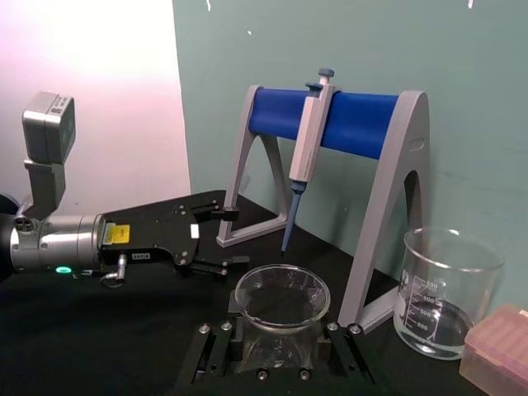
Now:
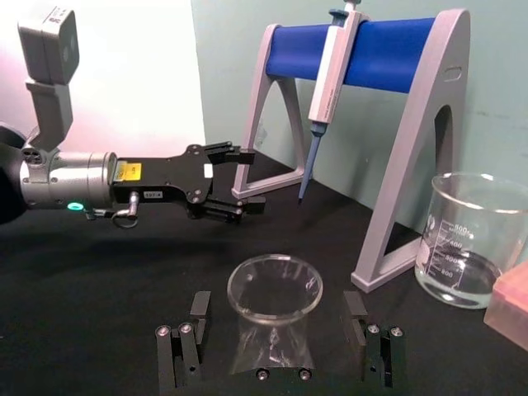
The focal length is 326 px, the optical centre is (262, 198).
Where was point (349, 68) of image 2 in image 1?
[325, 133]
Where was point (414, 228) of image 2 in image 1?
[392, 275]
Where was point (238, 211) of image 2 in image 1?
[224, 272]
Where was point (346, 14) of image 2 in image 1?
[321, 87]
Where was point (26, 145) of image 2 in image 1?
[19, 215]
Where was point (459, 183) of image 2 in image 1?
[430, 236]
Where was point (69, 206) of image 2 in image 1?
[57, 270]
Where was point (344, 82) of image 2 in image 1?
[321, 145]
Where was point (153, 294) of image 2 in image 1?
[139, 354]
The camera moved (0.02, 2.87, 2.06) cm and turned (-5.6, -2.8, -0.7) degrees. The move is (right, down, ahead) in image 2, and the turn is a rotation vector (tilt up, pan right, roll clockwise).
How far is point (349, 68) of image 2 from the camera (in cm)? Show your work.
Same point in image 1: (325, 133)
Lens distortion: small
Corrected for the turn = (325, 133) rotated by (5.6, 2.8, 0.7) degrees = (345, 99)
Parallax in y = 99 − 68 = 31 px
Pixels from centre = 99 − 198 = -99 px
Depth = (focal length × move down − pixels from centre × move ahead) ÷ parallax = (326 × 2.87 − (-99) × 2.06) ÷ 31 = (935.62 − (-203.94)) ÷ 31 = 1139.56 ÷ 31 = 36.8 cm
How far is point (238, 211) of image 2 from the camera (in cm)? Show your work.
Same point in image 1: (224, 272)
Lens distortion: small
Corrected for the turn = (224, 272) rotated by (5.6, 2.8, 0.7) degrees = (240, 239)
Parallax in y = 239 − 211 = 28 px
Pixels from centre = 239 − 198 = 41 px
Depth = (focal length × move down − pixels from centre × move ahead) ÷ parallax = (326 × 2.87 − 41 × 2.06) ÷ 28 = (935.62 − 84.46) ÷ 28 = 851.16 ÷ 28 = 30.4 cm
